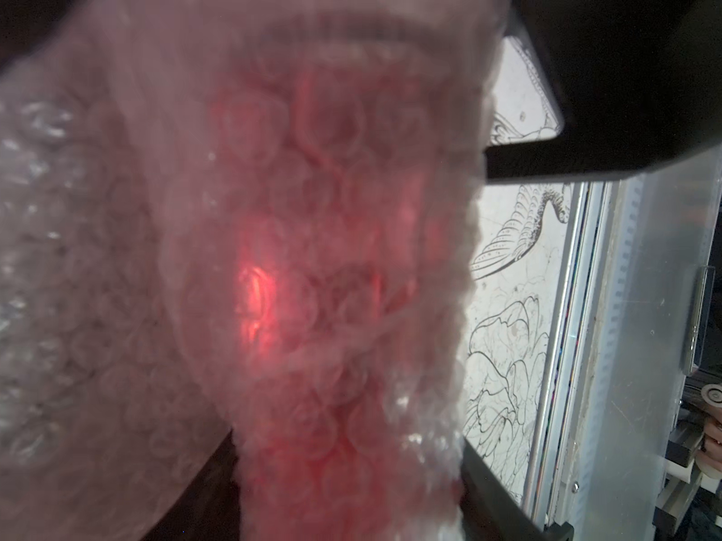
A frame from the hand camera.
Taking depth into account, the point at x=35, y=45 and the bubble wrap @ x=69, y=235 are 0.037 m apart.
The camera is separated from the bubble wrap @ x=69, y=235 by 0.067 m.
Measured from the camera, the point at x=127, y=293 is 0.075 m away.
Looking through the camera, the point at x=210, y=471 is about 0.068 m away.
The point at x=35, y=45 is at a depth of 0.059 m.
Along the camera's viewing axis, the point at x=522, y=162 is 0.082 m out.
From where the picture was taken, the point at x=468, y=463 is about 0.076 m away.
The distance from the camera to the point at x=515, y=220 is 0.180 m.
